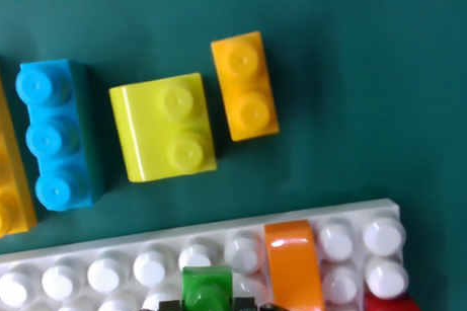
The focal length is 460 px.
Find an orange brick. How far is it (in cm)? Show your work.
Position in the image: (291, 244)
Endpoints: (270, 278), (318, 271)
Size in the image = √((318 - 270)² + (278 - 271)²) = 49 px
True size ≈ 3.2 cm
Distance from the camera = focal length × true size / size in the image = 460 × 3.2 / 49 = 30.0 cm
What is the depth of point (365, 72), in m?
0.326
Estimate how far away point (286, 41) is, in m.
0.322
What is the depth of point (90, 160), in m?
0.313
